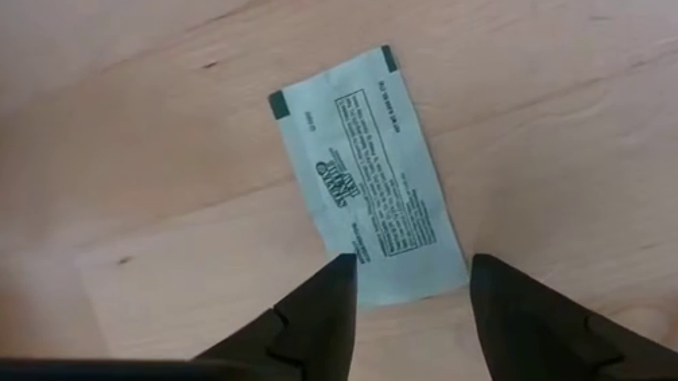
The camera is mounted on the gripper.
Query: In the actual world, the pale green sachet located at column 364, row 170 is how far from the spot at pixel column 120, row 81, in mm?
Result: 71mm
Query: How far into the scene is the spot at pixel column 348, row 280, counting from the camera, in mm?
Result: 89mm
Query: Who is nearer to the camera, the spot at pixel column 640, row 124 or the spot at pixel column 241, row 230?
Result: the spot at pixel column 640, row 124
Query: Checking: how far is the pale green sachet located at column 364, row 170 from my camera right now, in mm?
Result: 106mm
